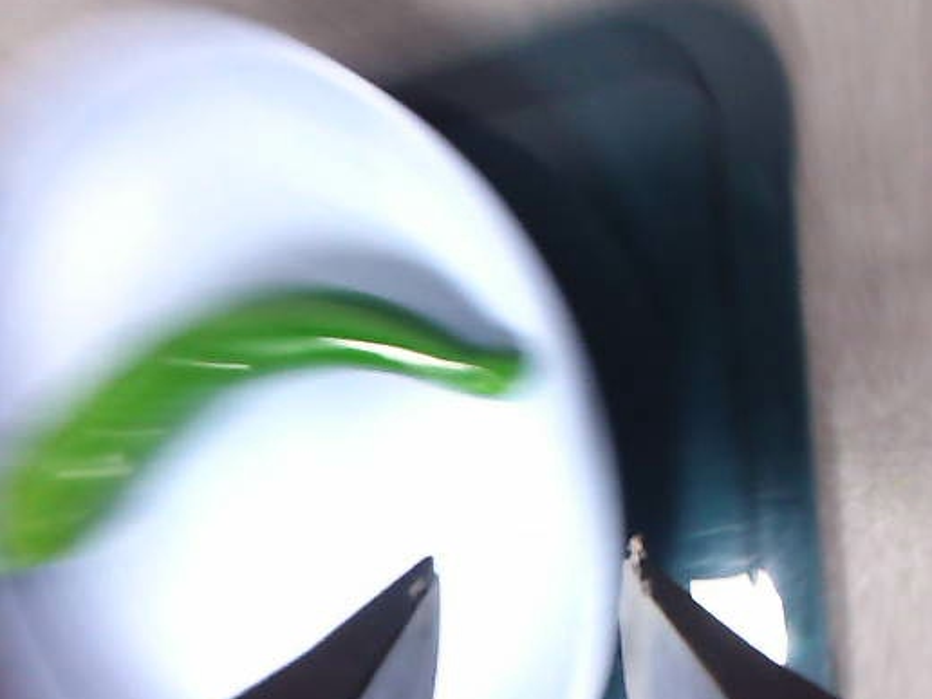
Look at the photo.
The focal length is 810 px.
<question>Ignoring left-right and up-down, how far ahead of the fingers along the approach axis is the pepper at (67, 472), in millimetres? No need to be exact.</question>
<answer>79 mm</answer>
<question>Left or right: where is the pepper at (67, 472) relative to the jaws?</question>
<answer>left</answer>
